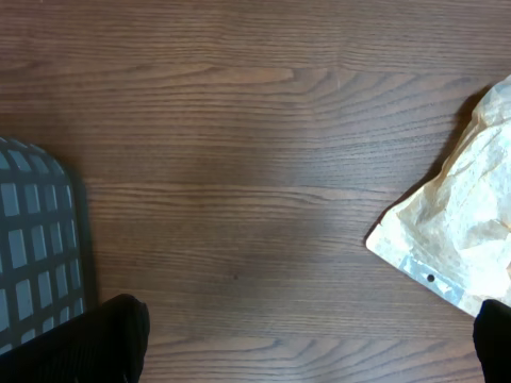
How far is the beige pouch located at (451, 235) from the end effector fingertips? Report lengths in millimeters. Roughly is fine.
Answer:
~274 millimetres
How far does the hand have to reach forward to get level with the grey basket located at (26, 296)? Report lengths in millimeters. Roughly is fine.
Answer:
~114 millimetres
Say whether the arm needs to shift left or right to align with the grey basket.
Answer:
left
